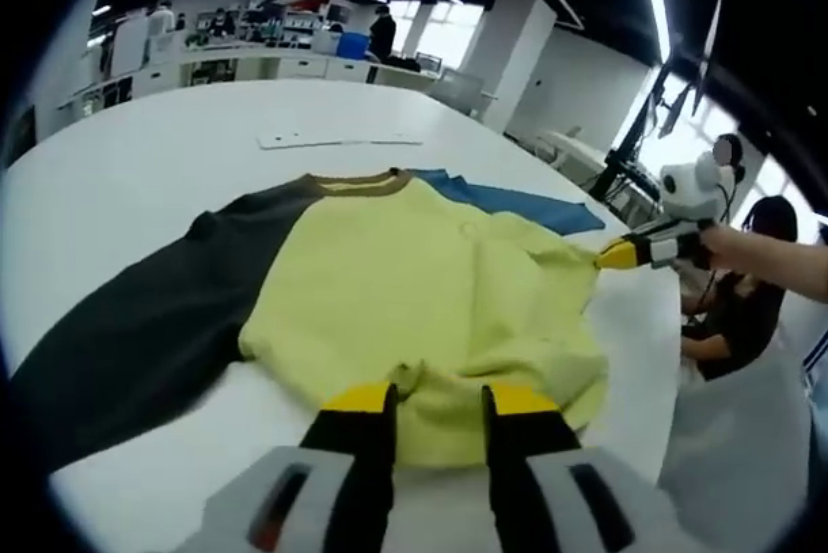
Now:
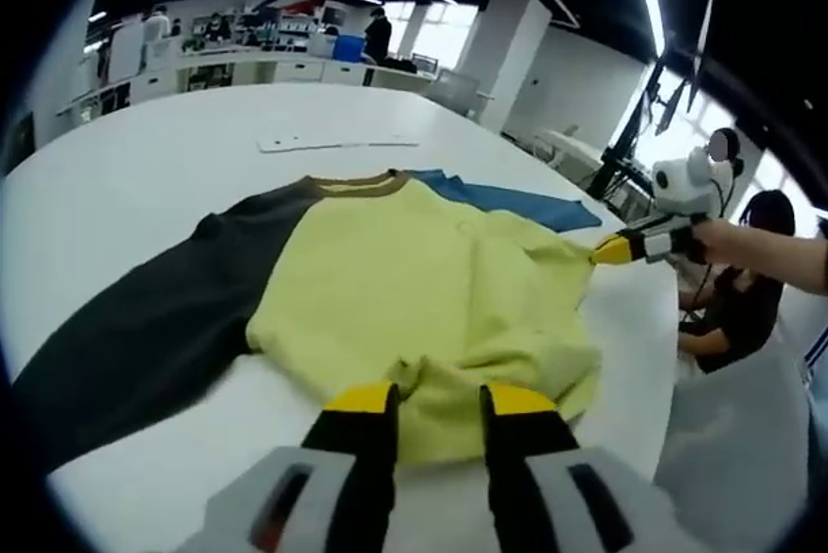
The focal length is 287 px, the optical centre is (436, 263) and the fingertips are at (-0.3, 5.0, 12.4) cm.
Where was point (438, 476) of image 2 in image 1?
[438, 482]
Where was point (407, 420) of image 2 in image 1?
[406, 422]
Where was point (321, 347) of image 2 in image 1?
[317, 354]
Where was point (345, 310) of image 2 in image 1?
[343, 315]
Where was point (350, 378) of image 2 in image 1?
[349, 380]
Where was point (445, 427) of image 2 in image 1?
[446, 432]
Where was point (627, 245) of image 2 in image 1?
[633, 250]
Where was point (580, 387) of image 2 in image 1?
[585, 396]
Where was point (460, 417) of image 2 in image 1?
[462, 423]
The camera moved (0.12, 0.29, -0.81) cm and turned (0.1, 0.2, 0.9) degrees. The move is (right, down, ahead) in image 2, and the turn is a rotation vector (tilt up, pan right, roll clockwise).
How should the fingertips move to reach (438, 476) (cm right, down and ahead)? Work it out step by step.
Same point in image 1: (438, 482)
Lens distortion: too large to triangulate
Depth by eye ≈ 12.5 cm
Right of the camera ≈ 0.1 cm
Down from the camera ≈ 11.6 cm
Offset = (right, down, depth) − fingertips = (0.1, 11.6, 12.5) − (-0.3, 5.0, 12.4) = (0.4, 6.6, 0.1) cm
Between the fingers? no
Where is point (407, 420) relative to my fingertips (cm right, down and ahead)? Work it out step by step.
Same point in image 1: (406, 422)
Lens distortion: too large to triangulate
Depth by eye ≈ 13.0 cm
Right of the camera ≈ -1.5 cm
Down from the camera ≈ 8.0 cm
Offset = (right, down, depth) − fingertips = (-1.5, 8.0, 13.0) − (-0.3, 5.0, 12.4) = (-1.2, 3.0, 0.6) cm
Between the fingers? no
